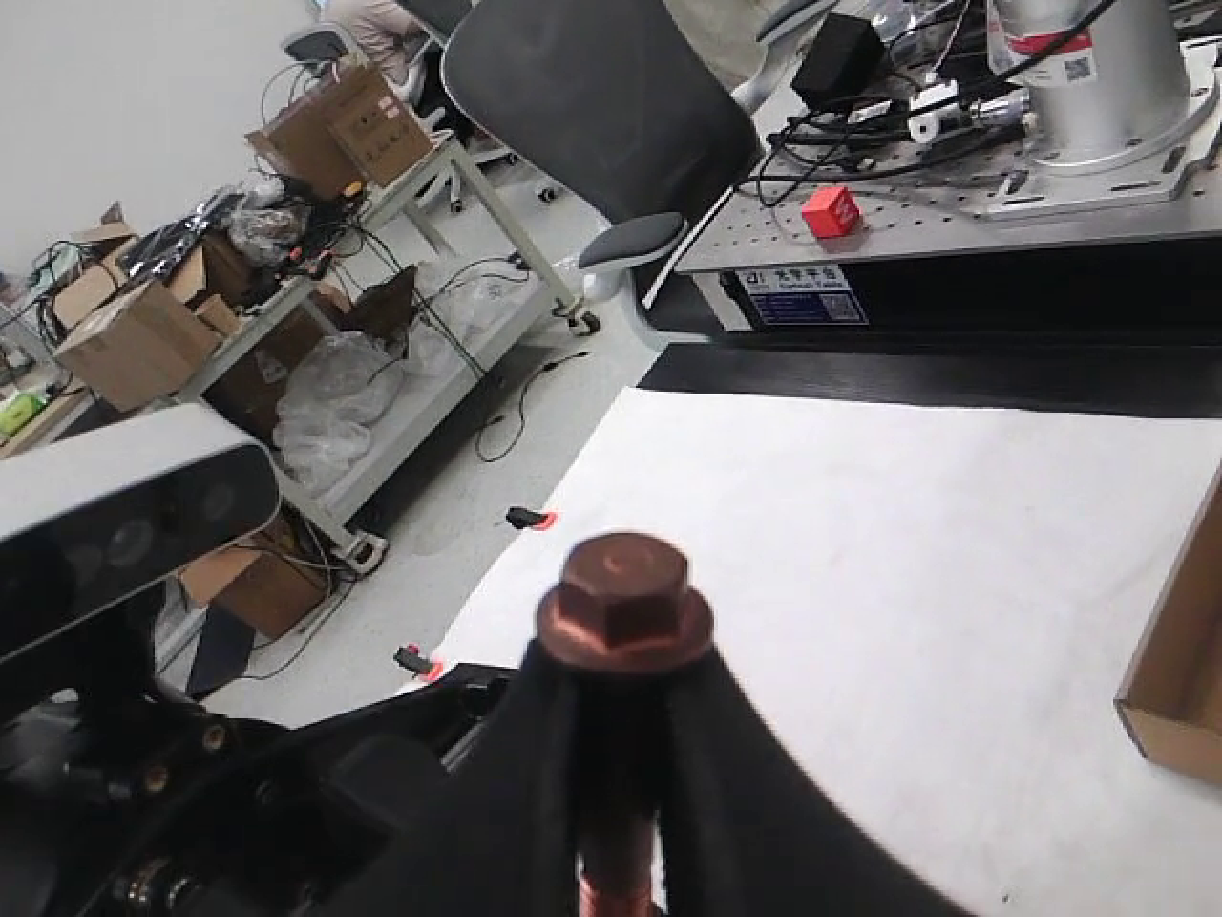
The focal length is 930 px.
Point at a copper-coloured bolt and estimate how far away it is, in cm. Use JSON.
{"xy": [621, 612], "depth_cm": 9.7}
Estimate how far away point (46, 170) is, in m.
3.487
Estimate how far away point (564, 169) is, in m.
1.602
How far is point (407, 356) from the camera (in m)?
2.690
